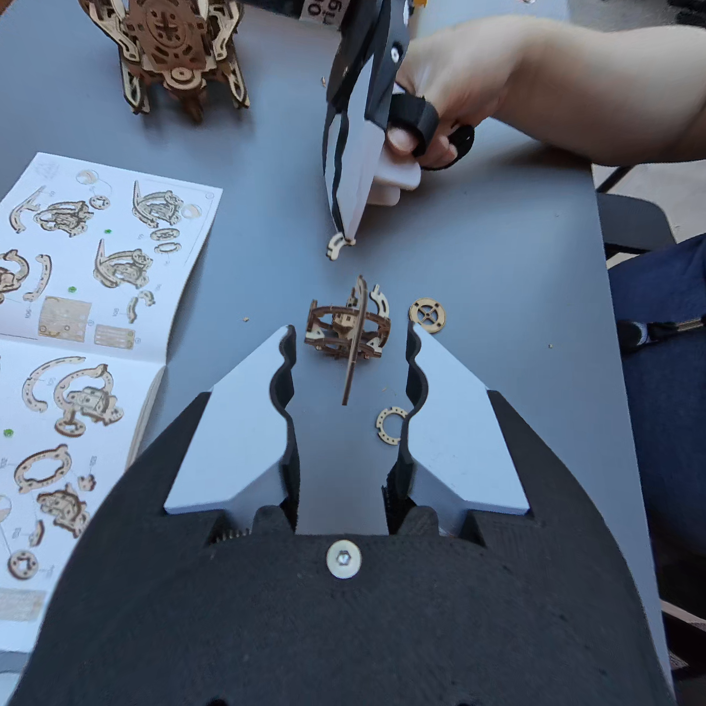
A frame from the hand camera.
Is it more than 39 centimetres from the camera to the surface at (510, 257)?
No
